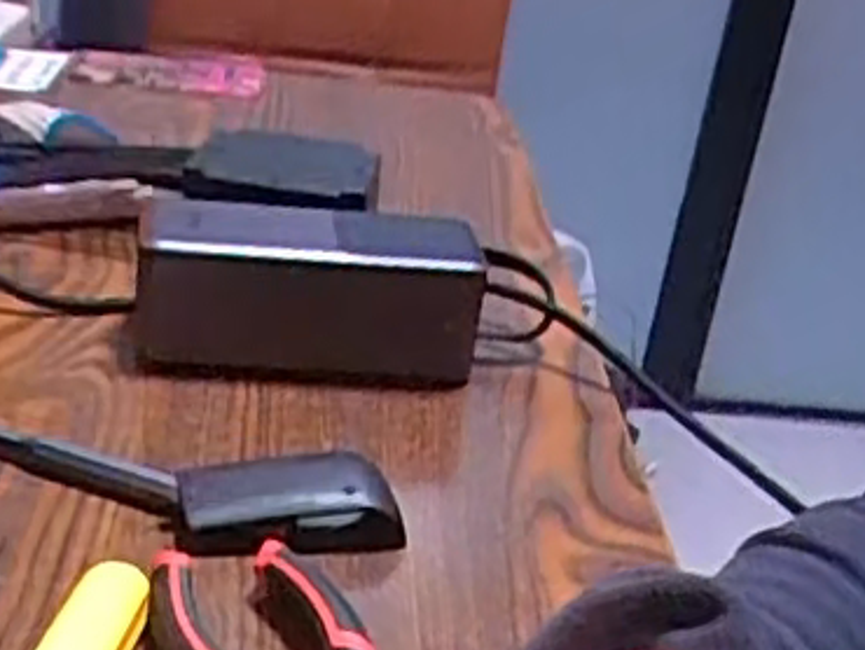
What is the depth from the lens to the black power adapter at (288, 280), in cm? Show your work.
Edges: (135, 280), (482, 305)
True size across the line of sight ≈ 13.5 cm
Size in the image = √((482 − 135)² + (305 − 280)²) = 348 px
Focal length ≈ 1370 px
Distance = focal length × true size / size in the image = 1370 × 13.5 / 348 = 53.1 cm
